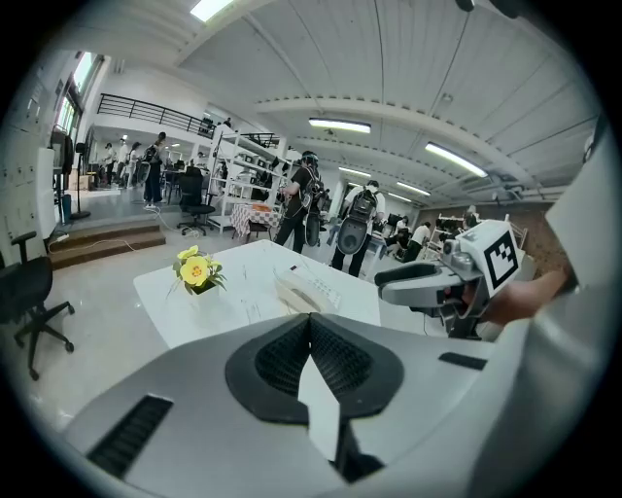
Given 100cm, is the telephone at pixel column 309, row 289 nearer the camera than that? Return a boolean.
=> True
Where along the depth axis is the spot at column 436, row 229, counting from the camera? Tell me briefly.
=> Roughly 380cm from the viewpoint.
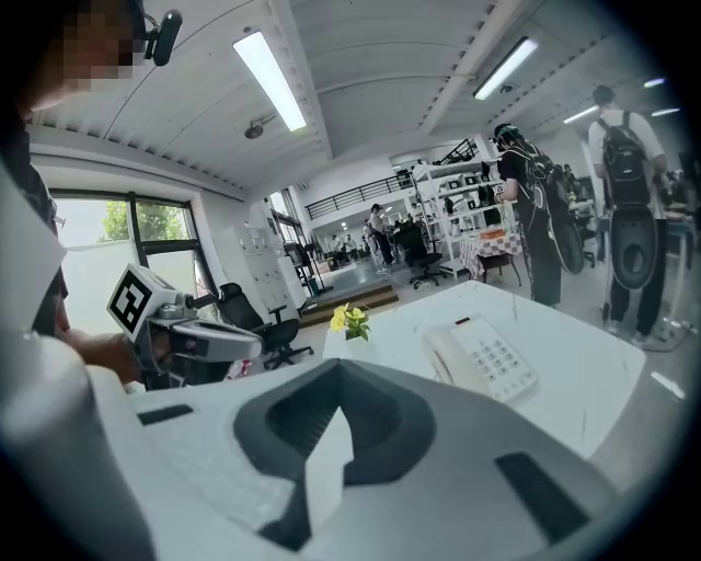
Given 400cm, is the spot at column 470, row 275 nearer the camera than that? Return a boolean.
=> True
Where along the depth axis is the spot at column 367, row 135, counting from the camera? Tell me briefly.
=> Roughly 235cm from the viewpoint.
